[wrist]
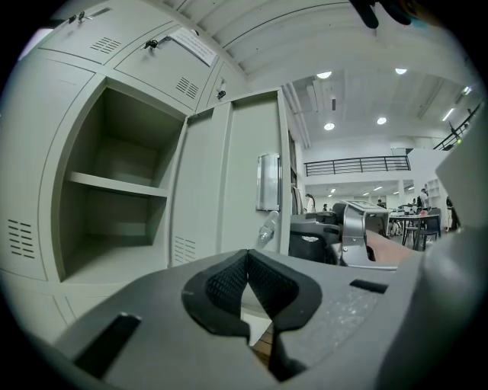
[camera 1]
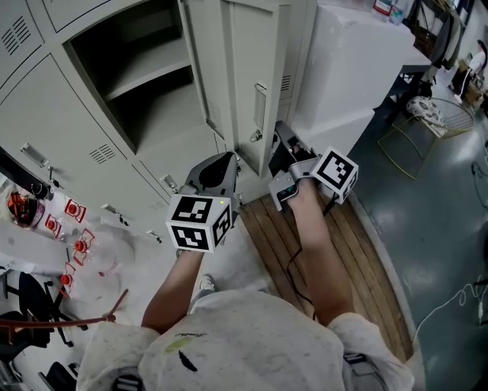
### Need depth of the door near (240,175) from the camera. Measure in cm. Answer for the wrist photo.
~19.1 cm.

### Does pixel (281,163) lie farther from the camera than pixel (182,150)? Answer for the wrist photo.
Nope.

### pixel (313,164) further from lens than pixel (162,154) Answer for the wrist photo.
Yep.

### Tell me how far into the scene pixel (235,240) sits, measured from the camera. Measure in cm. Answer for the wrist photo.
~17.7 cm.

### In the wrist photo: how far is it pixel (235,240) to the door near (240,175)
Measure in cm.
~10.7 cm.

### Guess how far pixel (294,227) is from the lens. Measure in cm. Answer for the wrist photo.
~16.8 cm.

